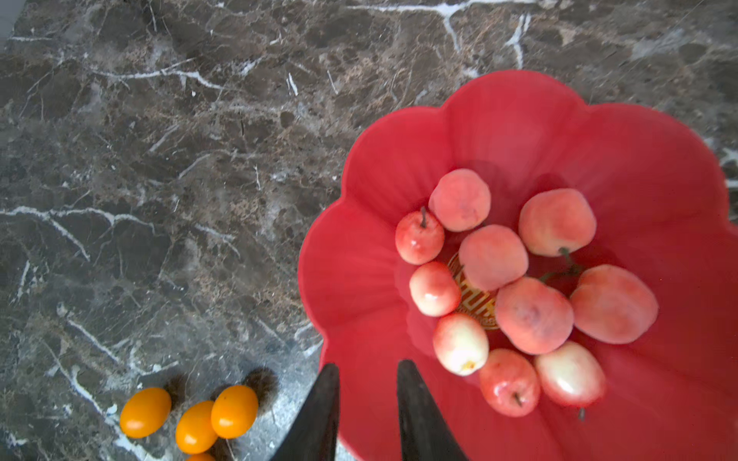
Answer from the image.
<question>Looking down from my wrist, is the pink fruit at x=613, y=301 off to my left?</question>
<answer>no</answer>
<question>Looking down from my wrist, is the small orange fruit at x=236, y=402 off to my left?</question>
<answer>yes</answer>
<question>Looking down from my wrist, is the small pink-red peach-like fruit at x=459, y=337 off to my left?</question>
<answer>no</answer>
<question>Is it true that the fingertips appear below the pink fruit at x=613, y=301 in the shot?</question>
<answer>yes</answer>
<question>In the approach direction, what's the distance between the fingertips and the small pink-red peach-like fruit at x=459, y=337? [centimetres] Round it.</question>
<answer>around 6 cm</answer>
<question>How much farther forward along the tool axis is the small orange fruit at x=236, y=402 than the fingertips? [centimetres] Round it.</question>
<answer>around 6 cm</answer>
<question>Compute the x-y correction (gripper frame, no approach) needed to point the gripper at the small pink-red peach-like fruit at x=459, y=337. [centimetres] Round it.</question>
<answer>right 6 cm, down 4 cm</answer>
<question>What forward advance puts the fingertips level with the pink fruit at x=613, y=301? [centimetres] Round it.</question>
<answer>around 5 cm</answer>
